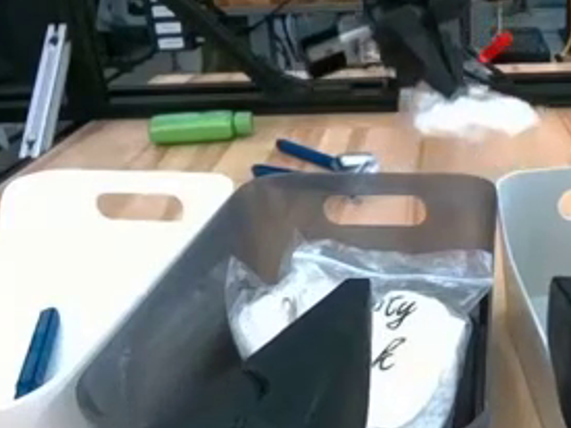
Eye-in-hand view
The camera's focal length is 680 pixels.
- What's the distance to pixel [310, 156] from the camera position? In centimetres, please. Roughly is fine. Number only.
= 62
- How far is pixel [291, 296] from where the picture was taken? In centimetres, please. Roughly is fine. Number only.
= 34
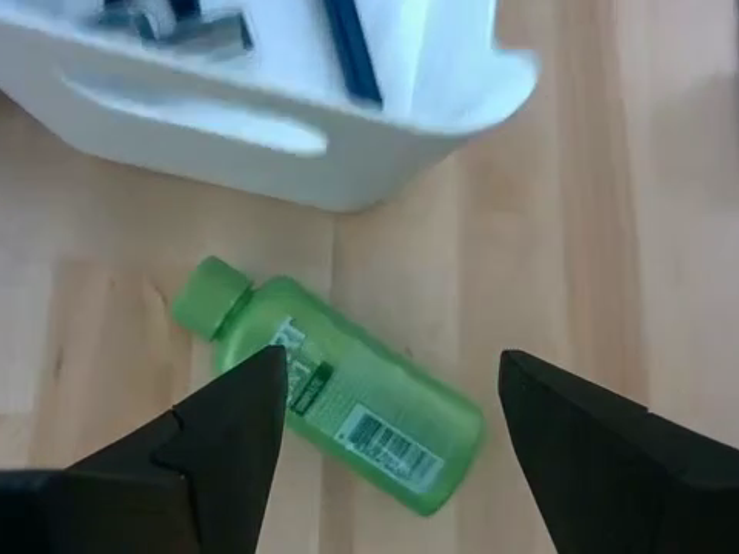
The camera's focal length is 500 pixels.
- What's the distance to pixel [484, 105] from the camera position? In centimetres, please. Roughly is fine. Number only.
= 11
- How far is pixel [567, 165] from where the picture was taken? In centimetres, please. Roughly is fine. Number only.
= 20
